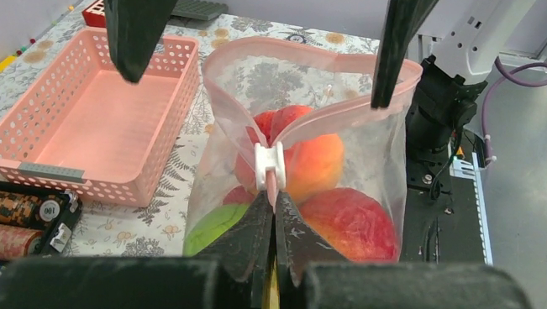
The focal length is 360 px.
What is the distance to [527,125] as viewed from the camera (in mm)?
611

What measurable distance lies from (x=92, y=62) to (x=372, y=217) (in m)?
0.616

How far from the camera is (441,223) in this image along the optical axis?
484 millimetres

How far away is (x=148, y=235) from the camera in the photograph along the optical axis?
1.542ft

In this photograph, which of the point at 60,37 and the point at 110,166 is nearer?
the point at 110,166

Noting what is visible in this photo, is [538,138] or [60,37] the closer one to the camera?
[538,138]

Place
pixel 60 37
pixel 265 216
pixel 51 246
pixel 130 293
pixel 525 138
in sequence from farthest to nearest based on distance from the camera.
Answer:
1. pixel 60 37
2. pixel 525 138
3. pixel 51 246
4. pixel 265 216
5. pixel 130 293

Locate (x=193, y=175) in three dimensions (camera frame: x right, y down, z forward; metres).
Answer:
(-0.117, 0.031, 0.532)

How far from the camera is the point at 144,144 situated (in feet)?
1.848

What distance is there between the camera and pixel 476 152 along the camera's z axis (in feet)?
1.873

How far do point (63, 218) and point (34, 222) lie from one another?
47 mm

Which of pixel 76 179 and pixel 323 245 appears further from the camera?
pixel 76 179

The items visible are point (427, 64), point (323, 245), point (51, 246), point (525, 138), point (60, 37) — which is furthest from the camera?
point (60, 37)

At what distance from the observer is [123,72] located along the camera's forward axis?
11.7 cm

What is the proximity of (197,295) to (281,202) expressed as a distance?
9.2 cm

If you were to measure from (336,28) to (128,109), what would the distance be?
0.491 meters

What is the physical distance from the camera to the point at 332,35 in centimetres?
76.6

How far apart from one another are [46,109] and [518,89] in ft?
2.694

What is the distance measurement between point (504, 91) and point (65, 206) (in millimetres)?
747

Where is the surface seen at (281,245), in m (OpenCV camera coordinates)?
(0.002, 0.023, 0.089)

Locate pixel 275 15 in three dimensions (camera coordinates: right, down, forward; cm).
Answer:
(0.4, -32.2, 83.4)

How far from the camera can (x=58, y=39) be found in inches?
29.06

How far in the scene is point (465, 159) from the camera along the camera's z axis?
1.847 ft
